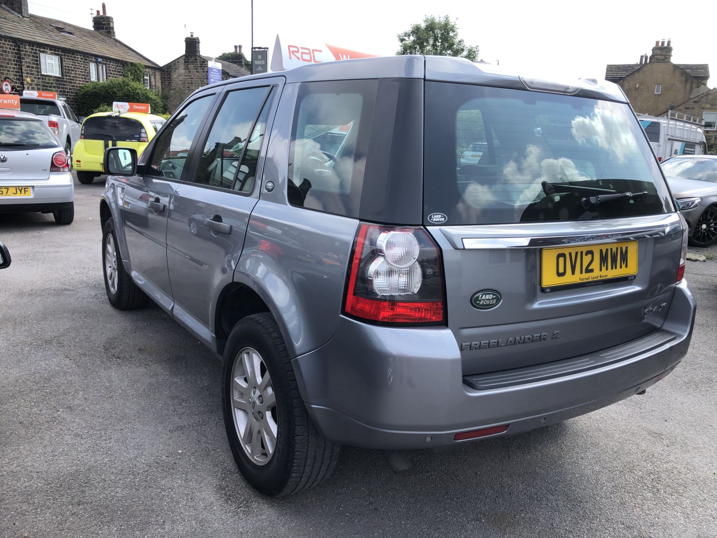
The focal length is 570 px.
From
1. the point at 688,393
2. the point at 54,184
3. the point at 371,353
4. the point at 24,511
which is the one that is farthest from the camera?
the point at 54,184

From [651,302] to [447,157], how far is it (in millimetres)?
1201

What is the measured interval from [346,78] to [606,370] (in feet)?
4.99

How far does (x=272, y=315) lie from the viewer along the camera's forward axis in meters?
2.30

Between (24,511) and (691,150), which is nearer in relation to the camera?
(24,511)

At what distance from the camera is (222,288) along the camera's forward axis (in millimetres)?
2676

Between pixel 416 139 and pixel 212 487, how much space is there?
175 centimetres

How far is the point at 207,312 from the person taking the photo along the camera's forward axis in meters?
2.92

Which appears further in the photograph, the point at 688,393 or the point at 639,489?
the point at 688,393

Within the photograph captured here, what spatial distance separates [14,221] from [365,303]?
9256mm

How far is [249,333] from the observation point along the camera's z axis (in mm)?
2377

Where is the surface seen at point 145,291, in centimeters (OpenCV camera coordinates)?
(-149, 16, 397)

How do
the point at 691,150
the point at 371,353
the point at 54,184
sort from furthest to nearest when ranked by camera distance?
1. the point at 691,150
2. the point at 54,184
3. the point at 371,353

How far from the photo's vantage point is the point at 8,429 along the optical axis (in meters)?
2.94

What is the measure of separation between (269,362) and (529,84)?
1.49 meters

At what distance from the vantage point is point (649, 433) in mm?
3172

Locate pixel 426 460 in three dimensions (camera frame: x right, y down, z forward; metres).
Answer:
(0.34, 0.95, 2.82)

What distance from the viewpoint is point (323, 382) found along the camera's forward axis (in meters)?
2.02

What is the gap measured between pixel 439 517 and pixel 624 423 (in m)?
1.49

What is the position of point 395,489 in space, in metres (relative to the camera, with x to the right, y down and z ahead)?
(0.17, 1.00, 2.58)

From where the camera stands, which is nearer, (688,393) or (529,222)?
(529,222)

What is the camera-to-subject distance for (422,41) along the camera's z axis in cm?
4650

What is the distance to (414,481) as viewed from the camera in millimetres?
2643
